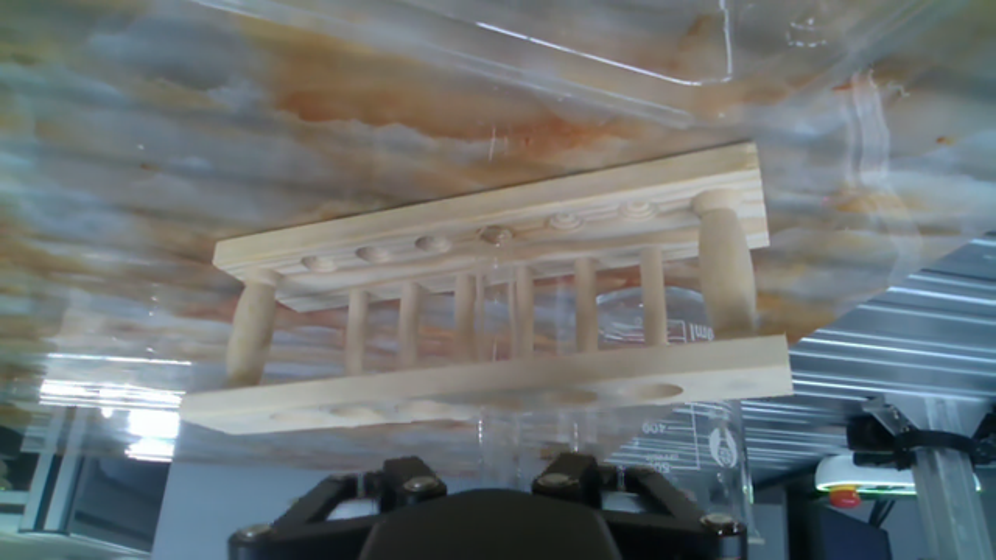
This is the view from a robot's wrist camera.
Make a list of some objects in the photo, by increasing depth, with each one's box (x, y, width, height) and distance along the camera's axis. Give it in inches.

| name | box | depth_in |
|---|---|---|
| clear plastic tray | [196, 0, 763, 128] | 8.4 |
| wooden test tube rack | [181, 143, 611, 291] | 10.0 |

